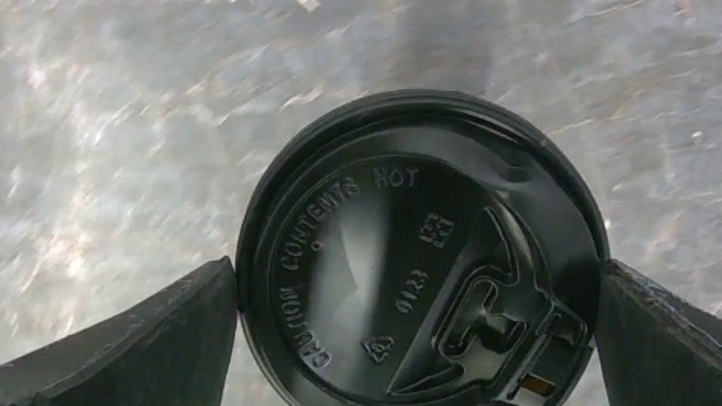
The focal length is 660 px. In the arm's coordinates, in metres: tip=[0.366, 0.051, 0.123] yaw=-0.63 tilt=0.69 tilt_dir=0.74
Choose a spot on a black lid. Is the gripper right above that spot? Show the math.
Black lid: pixel (420, 252)
Spot straight below the gripper: (413, 274)
Offset right in the image ≈ 0.001 m
Offset up in the image ≈ 0.008 m
Image right, in the arm's axes = (cos(yaw), sin(yaw)) = (cos(-0.63), sin(-0.63)) = (0.808, -0.589)
Image up, in the arm's axes = (-sin(yaw), cos(yaw)) = (0.589, 0.808)
Move = offset right × image right + offset up × image up = 0.001 × (0.808, -0.589) + 0.008 × (0.589, 0.808) = (0.006, 0.006) m
New position = tip + move = (0.366, 0.051) + (0.006, 0.006) = (0.372, 0.057) m
Distance to move = √(0.006² + 0.006²) = 0.008 m
Lined up (within 0.02 m)? 0.008 < 0.02, so yes
